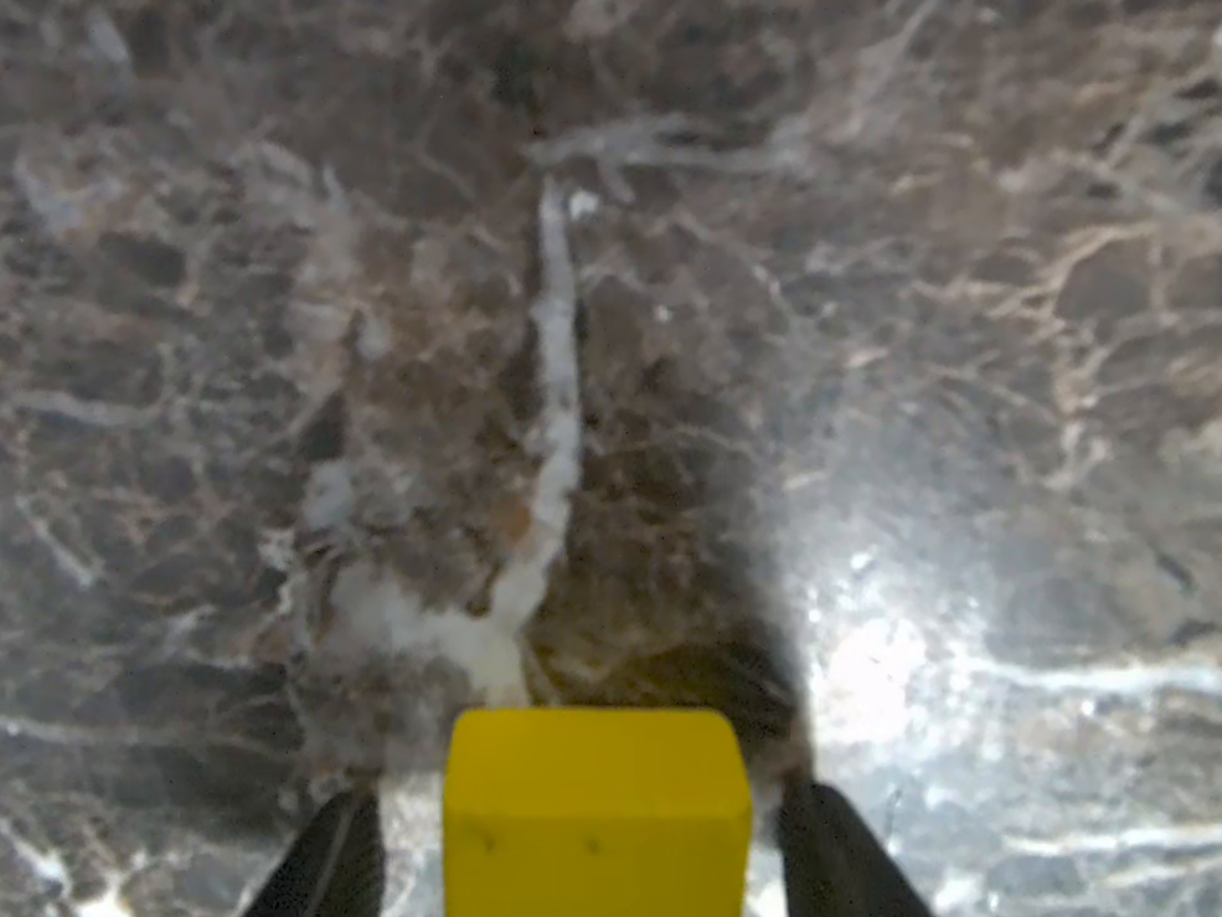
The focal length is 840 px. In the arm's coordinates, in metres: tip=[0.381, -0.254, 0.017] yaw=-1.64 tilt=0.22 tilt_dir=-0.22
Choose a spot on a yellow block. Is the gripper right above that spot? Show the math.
Yellow block: pixel (594, 803)
Where the gripper would land: (571, 823)
Error right in the image ≈ 0.002 m
Error up in the image ≈ 0.017 m
Image right, in the arm's axes = (cos(yaw), sin(yaw)) = (cos(-1.64), sin(-1.64)) = (-0.069, -0.998)
Image up, in the arm's axes = (-sin(yaw), cos(yaw)) = (0.998, -0.069)
Move = error right × image right + error up × image up = 0.002 × (-0.069, -0.998) + 0.017 × (0.998, -0.069) = (0.017, -0.003) m
New position = tip + move = (0.381, -0.254) + (0.017, -0.003) = (0.398, -0.257) m
Length of the move = √(0.017² + (-0.003)²) = 0.017 m
Lined up (within 0.02 m)? 0.017 < 0.02, so yes
